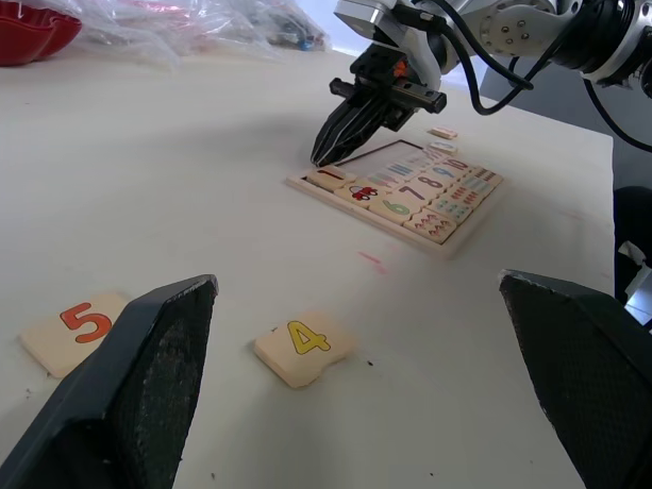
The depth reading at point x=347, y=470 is 0.128 metres.
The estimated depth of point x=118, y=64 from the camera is 0.505 metres.
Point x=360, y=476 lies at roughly 0.127 metres from the camera.
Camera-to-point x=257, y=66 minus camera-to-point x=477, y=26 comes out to 0.305 metres.
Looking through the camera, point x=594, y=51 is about 0.340 metres away.
